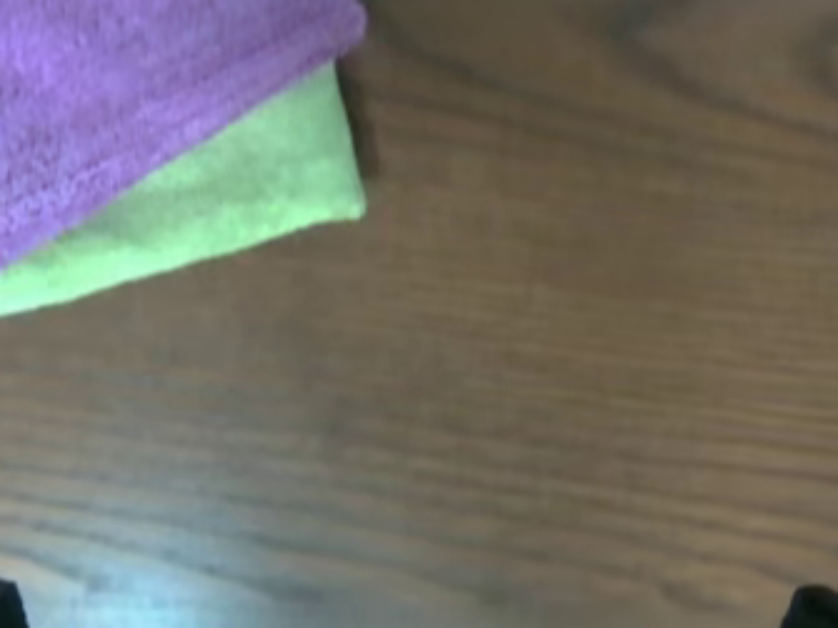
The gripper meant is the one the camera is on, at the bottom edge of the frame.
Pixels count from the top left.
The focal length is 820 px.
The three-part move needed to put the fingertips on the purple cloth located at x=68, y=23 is 98 millimetres to the left, 49 millimetres up and 192 millimetres forward.
